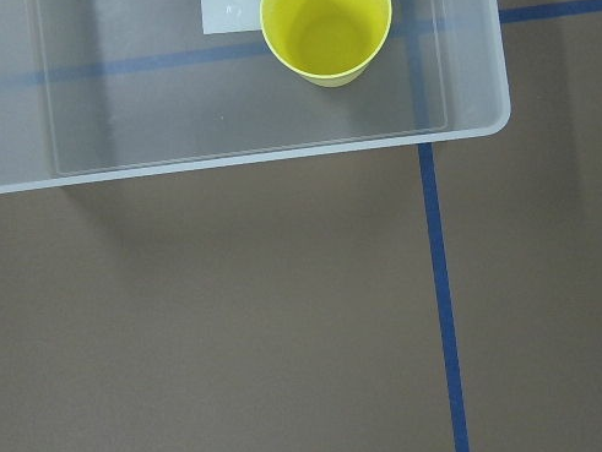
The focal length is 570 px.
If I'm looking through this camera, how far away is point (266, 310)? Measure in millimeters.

The depth is 421 millimeters.

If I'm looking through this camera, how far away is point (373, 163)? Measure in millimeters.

The depth is 410 millimeters.

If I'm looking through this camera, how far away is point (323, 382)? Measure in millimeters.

The depth is 420 millimeters.

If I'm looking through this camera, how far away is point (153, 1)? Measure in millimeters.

The depth is 417 millimeters.

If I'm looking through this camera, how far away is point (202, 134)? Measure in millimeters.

The depth is 418 millimeters.

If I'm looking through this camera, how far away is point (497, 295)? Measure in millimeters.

The depth is 408 millimeters.

